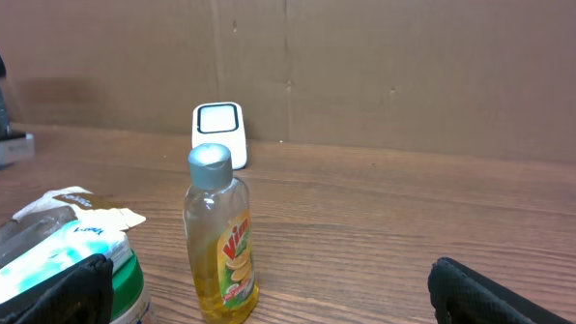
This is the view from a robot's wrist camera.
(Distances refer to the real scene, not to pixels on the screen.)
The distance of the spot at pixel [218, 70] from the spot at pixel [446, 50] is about 41.6 cm.
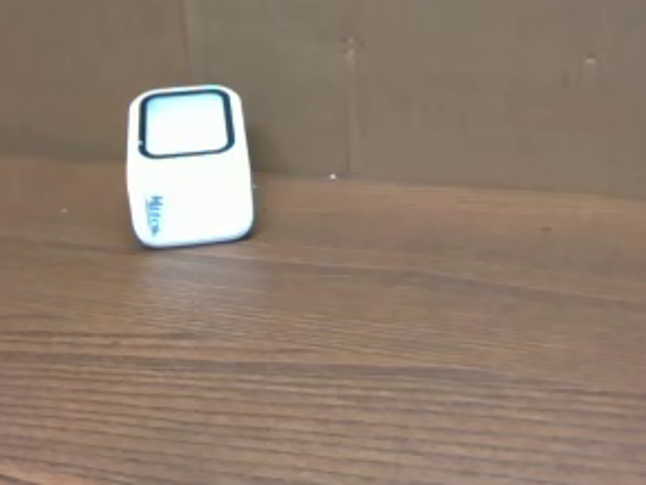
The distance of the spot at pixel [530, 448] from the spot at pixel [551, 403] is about 3.6 cm.
